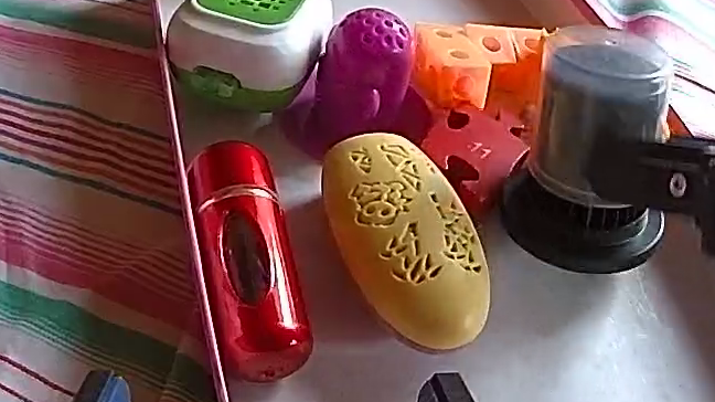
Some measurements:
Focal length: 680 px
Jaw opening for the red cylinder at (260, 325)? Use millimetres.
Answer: About 25 millimetres, judging by the image.
